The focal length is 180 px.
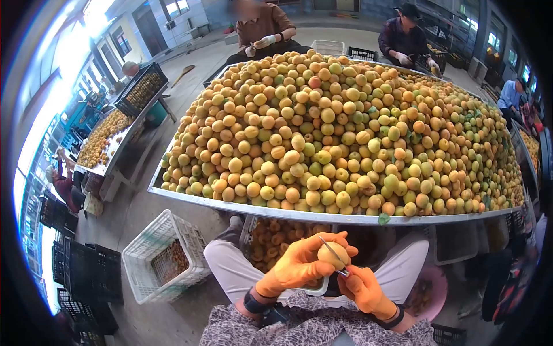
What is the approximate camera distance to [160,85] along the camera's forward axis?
3.726 ft

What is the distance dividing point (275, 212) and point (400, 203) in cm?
38.8

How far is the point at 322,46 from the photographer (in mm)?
1526

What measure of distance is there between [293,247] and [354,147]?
0.420m

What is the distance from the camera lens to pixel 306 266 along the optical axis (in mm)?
228

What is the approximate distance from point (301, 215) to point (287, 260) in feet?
0.750

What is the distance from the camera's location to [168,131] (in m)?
1.513

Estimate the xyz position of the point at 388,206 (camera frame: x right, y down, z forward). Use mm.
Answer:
(302, 97, 437)

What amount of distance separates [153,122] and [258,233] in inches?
67.18

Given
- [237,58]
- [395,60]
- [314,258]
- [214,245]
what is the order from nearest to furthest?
[314,258], [214,245], [395,60], [237,58]

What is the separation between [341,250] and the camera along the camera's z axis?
0.722ft

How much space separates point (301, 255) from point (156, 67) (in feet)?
5.689

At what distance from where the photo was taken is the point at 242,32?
3.427 ft

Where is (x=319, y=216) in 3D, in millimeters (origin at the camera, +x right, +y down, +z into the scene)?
(97, 118, 458)

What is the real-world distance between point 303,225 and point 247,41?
4.501 ft

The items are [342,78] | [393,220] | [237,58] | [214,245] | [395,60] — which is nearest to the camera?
[393,220]

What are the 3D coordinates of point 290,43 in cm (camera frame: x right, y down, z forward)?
(5.5, -102.7, 113.2)

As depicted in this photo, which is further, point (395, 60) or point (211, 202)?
point (395, 60)

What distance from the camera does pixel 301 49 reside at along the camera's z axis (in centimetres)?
111.6

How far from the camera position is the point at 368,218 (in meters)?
0.432

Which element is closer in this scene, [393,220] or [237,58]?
[393,220]

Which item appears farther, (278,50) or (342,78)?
(278,50)

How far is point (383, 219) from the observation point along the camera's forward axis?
16.63 inches
